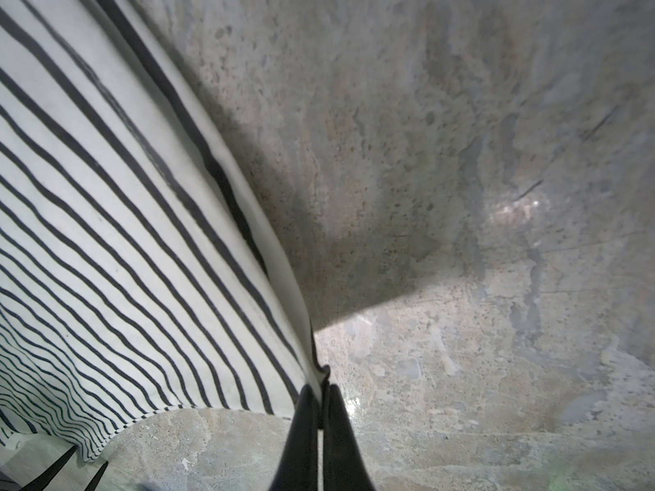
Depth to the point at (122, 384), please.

7.8in

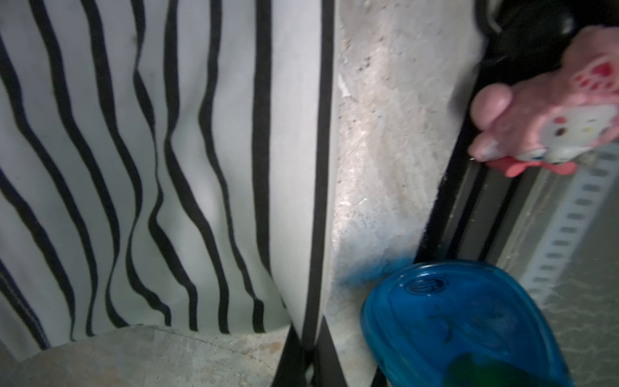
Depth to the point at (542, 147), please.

4.3in

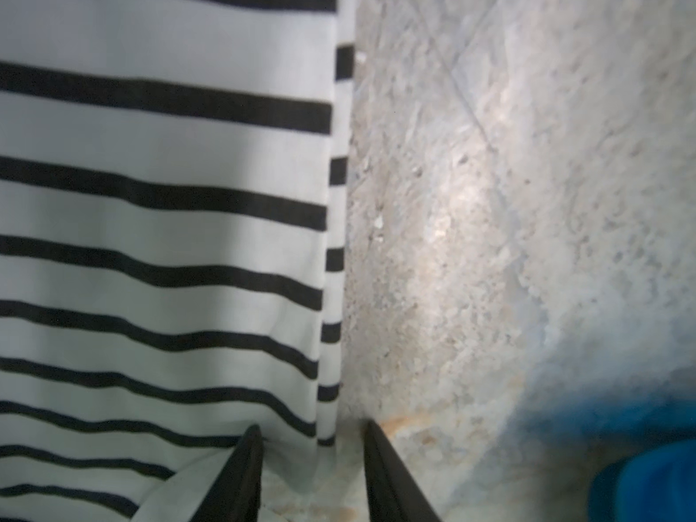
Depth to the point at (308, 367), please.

3.1in

